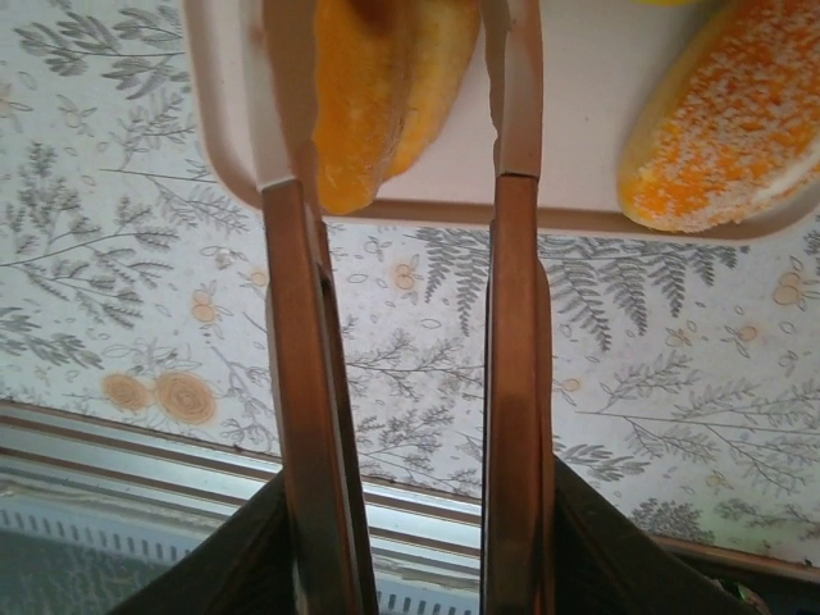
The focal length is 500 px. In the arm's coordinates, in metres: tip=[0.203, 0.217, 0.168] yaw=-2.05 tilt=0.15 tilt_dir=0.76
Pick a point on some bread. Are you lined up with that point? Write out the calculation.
Bread: pixel (724, 141)
Going straight down, the gripper lands at: (465, 243)
Offset right in the image ~ 0.086 m
Offset up in the image ~ 0.052 m
Image right, in the arm's axes = (cos(yaw), sin(yaw)) = (cos(-2.05), sin(-2.05)) = (-0.461, -0.887)
Image up, in the arm's axes = (-sin(yaw), cos(yaw)) = (0.887, -0.461)
Move = offset right * image right + offset up * image up = 0.086 * (-0.461, -0.887) + 0.052 * (0.887, -0.461) = (0.006, -0.100) m
Target = tip + move = (0.203, 0.217) + (0.006, -0.100) = (0.209, 0.117) m
Length of the move = sqrt(0.006**2 + (-0.100)**2) = 0.100 m
Lined up (within 0.02 m)? 0.100 >= 0.02, so no
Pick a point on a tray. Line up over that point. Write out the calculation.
Tray: pixel (607, 48)
Going straight down, the gripper lands at: (465, 243)
Offset right in the image ~ 0.055 m
Offset up in the image ~ 0.083 m
Image right, in the arm's axes = (cos(yaw), sin(yaw)) = (cos(-2.05), sin(-2.05)) = (-0.461, -0.887)
Image up, in the arm's axes = (-sin(yaw), cos(yaw)) = (0.887, -0.461)
Move = offset right * image right + offset up * image up = 0.055 * (-0.461, -0.887) + 0.083 * (0.887, -0.461) = (0.048, -0.087) m
Target = tip + move = (0.203, 0.217) + (0.048, -0.087) = (0.251, 0.130) m
Length of the move = sqrt(0.048**2 + (-0.087)**2) = 0.099 m
Lined up before the move (within 0.02 m)? 0.099 >= 0.02, so no
